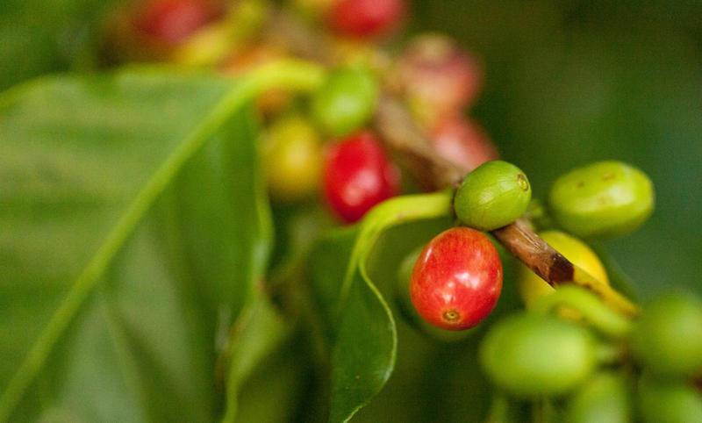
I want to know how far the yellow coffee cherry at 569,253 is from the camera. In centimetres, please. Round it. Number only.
16
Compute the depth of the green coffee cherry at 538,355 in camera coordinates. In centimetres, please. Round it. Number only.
14
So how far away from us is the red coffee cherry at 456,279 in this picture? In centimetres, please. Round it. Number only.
15
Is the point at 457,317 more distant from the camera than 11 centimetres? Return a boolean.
True
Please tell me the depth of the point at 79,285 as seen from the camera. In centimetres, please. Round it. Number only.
19
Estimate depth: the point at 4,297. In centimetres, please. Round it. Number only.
18
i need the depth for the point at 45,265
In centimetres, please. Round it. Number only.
19
